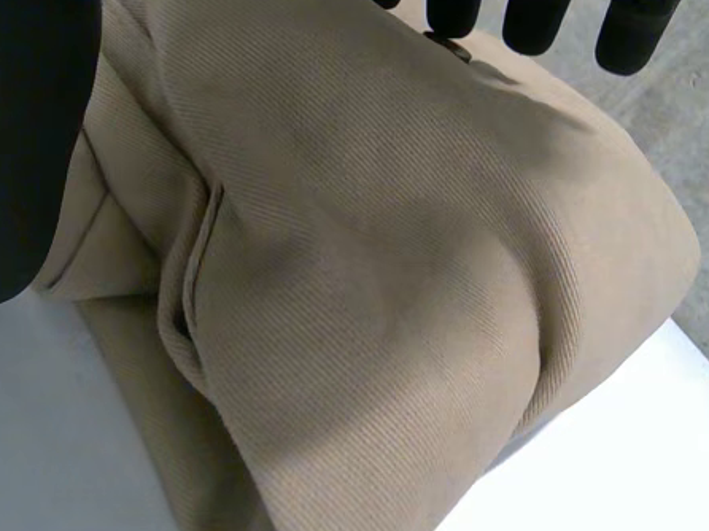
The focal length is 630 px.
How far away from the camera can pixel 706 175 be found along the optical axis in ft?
1.770

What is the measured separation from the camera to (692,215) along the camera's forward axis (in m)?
0.545

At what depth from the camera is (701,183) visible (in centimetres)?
54.2

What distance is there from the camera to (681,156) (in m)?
0.551

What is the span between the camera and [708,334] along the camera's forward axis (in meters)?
0.538

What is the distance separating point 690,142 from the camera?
54.7 cm

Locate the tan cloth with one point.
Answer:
(393, 306)

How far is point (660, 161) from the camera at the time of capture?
55.9 cm

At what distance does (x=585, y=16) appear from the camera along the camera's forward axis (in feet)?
1.955

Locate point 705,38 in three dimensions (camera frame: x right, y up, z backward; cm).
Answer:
(30.3, 19.6, -53.9)
